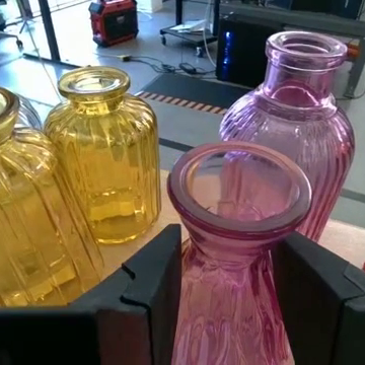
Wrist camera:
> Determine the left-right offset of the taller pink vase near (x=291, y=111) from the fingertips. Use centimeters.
right 2.6
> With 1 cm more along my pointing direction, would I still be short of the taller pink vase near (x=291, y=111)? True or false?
true
